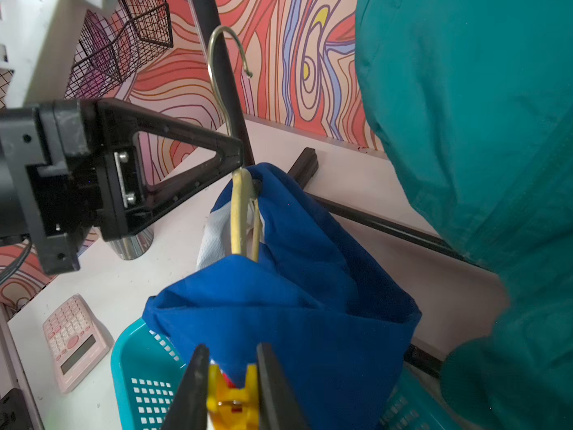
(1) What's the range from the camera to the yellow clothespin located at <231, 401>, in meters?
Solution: 0.082 meters.
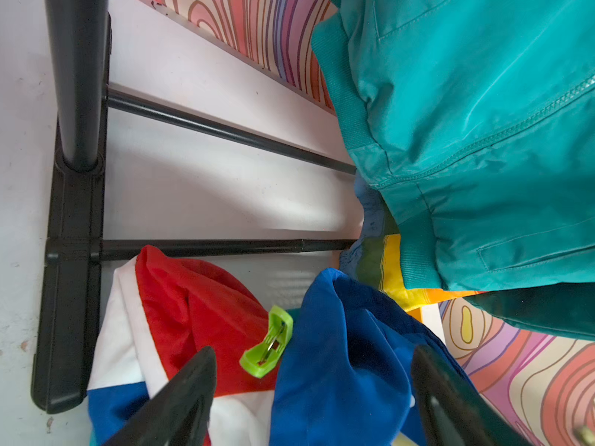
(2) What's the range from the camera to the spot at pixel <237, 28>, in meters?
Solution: 0.443 meters.
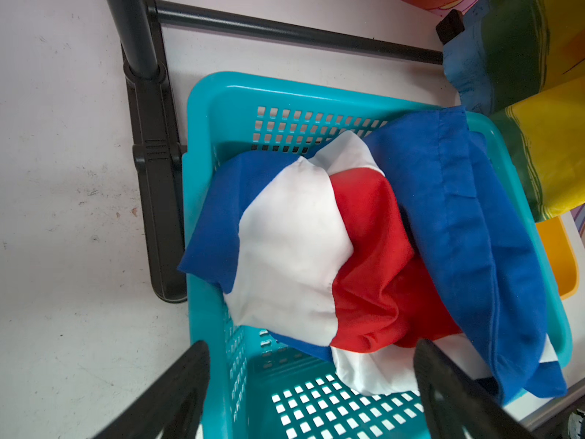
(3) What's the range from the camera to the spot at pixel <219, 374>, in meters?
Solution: 0.136 meters.
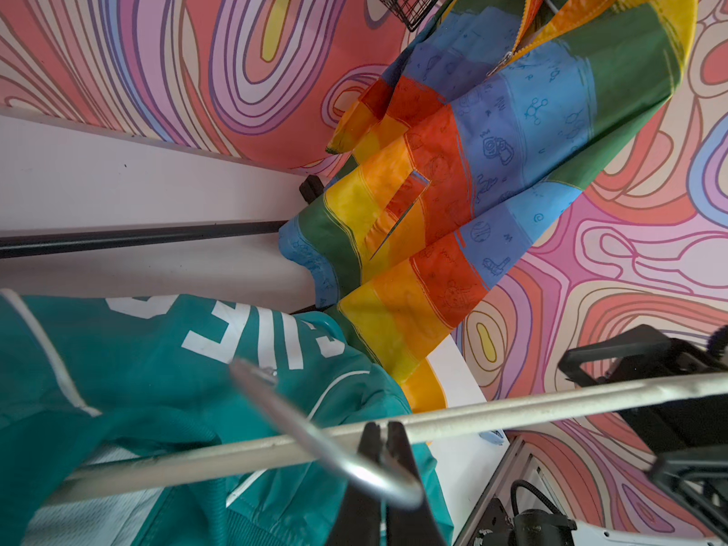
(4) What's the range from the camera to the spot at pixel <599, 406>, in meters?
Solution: 0.128 meters.
